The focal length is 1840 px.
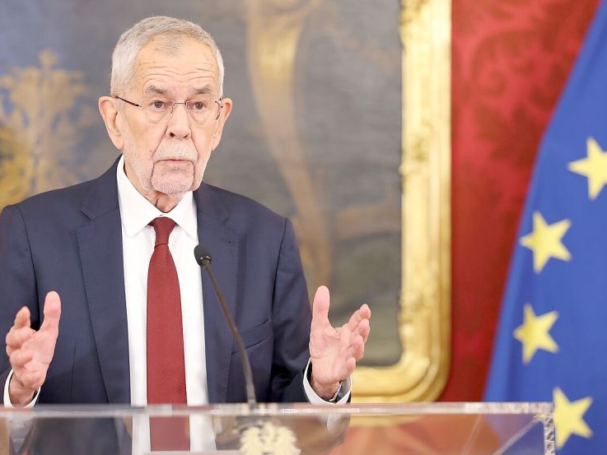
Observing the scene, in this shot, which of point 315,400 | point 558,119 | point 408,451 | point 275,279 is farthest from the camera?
point 558,119

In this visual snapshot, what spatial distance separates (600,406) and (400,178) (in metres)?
1.25

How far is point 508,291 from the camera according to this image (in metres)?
5.28

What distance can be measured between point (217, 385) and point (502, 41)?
2402 mm

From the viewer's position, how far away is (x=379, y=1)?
590 centimetres

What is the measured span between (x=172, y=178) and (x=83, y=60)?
176cm

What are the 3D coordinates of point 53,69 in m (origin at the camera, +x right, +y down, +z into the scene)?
(-0.77, -0.49, 5.63)

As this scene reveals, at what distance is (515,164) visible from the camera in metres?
5.94

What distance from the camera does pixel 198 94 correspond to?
4.06 meters

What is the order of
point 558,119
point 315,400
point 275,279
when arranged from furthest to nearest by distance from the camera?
point 558,119 → point 275,279 → point 315,400

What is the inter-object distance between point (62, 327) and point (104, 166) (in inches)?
72.3

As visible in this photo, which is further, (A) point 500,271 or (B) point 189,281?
(A) point 500,271

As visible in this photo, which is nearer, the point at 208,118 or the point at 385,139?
the point at 208,118

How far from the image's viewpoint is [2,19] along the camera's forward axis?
5593 millimetres

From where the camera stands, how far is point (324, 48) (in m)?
5.85

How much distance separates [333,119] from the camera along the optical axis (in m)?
5.85

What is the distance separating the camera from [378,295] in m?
5.84

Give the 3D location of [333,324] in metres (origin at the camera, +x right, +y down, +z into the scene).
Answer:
(0.10, 0.31, 5.83)

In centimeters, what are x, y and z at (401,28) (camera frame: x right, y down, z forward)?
(31, -64, 587)

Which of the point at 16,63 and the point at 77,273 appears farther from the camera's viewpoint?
the point at 16,63

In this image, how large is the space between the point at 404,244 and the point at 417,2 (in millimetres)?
777

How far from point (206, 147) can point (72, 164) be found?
160 cm

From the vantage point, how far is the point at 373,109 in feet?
19.2
